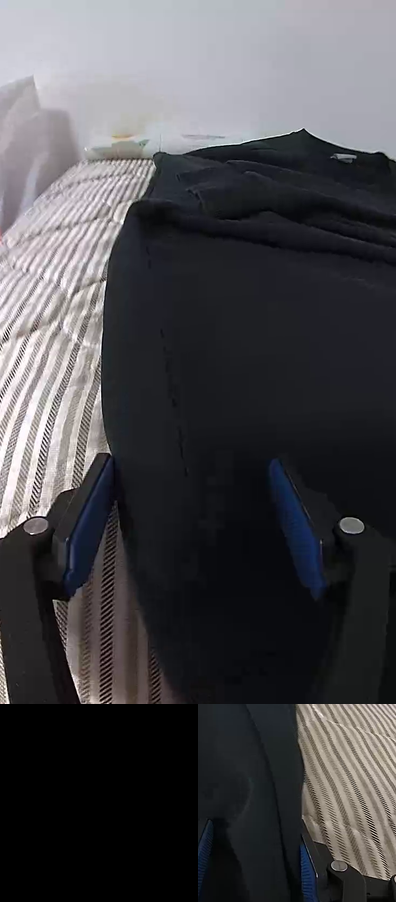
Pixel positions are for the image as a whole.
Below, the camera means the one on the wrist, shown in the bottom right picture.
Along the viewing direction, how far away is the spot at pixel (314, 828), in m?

0.141 metres

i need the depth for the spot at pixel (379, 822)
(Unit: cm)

14.8 centimetres

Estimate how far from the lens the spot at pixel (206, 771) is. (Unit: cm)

13.5 centimetres

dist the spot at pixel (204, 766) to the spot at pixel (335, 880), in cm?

11.0 centimetres

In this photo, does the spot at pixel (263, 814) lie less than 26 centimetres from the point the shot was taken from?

yes

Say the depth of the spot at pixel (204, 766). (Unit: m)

0.137 metres

